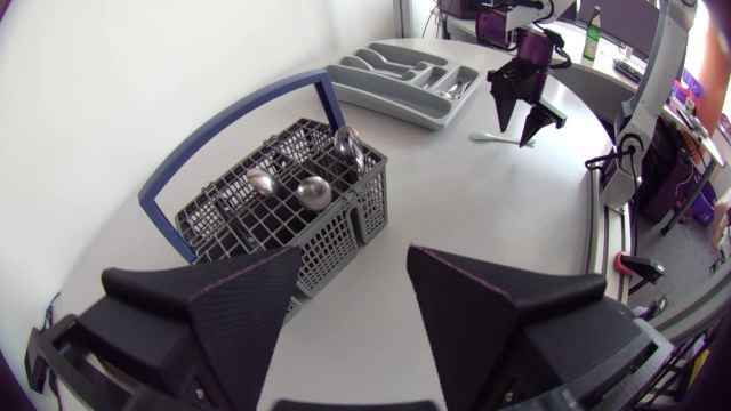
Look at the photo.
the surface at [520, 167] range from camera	38.3 centimetres.
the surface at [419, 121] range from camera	46.5 centimetres.
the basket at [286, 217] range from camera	24.1 centimetres.
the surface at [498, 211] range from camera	33.5 centimetres.
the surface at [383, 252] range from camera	32.3 centimetres.
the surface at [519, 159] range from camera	39.5 centimetres.
